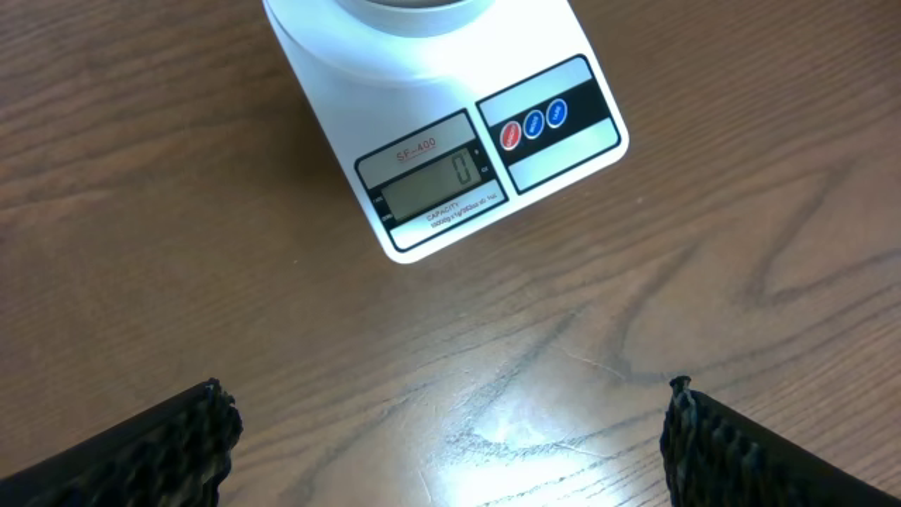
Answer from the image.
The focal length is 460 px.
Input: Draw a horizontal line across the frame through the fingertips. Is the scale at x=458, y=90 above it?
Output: Yes.
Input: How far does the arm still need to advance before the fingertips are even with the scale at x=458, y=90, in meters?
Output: ~0.189 meters.
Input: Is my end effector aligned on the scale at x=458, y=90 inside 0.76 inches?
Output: No.
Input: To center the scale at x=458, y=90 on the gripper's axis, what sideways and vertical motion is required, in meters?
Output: 0.002 meters to the right / 0.043 meters up.
